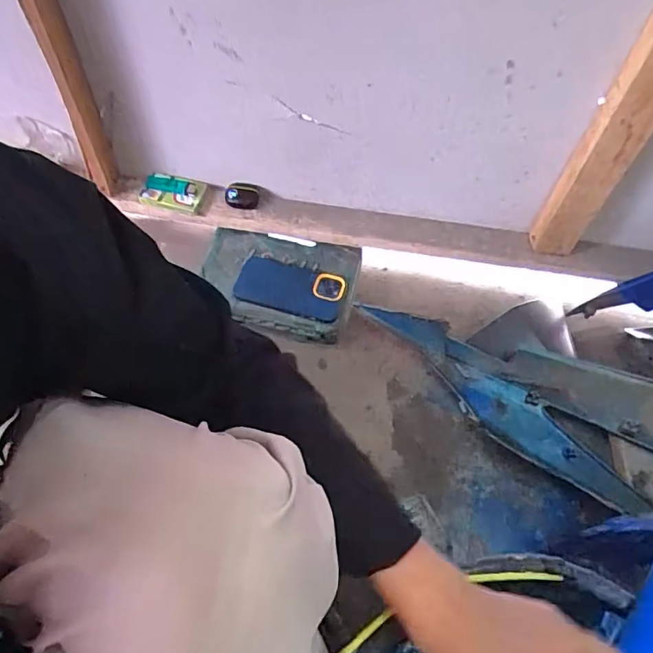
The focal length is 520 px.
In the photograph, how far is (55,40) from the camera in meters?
0.654

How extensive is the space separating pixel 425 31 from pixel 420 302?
0.449 meters

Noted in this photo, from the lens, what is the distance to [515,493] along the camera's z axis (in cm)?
72.2

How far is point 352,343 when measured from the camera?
2.719ft

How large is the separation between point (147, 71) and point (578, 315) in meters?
0.782

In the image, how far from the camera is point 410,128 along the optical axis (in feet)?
2.308

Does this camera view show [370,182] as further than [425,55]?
Yes

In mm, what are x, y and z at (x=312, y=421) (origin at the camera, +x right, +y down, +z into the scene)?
(-11, 73, 396)

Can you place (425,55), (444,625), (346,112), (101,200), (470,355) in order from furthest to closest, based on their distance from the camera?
1. (470,355)
2. (346,112)
3. (425,55)
4. (444,625)
5. (101,200)

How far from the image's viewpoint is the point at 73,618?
0.199m

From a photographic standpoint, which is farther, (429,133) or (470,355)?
(470,355)

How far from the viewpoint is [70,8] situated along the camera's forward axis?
27.20 inches

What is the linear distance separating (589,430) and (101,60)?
0.882 meters

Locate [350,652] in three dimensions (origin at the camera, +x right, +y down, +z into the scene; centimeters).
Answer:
(1.8, 24.9, 39.7)

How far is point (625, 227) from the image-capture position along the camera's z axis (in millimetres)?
802

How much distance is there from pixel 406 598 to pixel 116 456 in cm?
22.7

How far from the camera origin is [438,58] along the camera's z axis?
1.896ft

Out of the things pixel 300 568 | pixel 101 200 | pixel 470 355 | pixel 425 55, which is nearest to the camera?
pixel 300 568

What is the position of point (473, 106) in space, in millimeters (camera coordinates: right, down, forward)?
(188, -280, 662)

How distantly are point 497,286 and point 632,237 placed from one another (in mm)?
213

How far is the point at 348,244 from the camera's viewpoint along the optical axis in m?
0.843

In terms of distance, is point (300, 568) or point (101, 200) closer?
point (300, 568)

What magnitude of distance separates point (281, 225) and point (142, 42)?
31.6cm
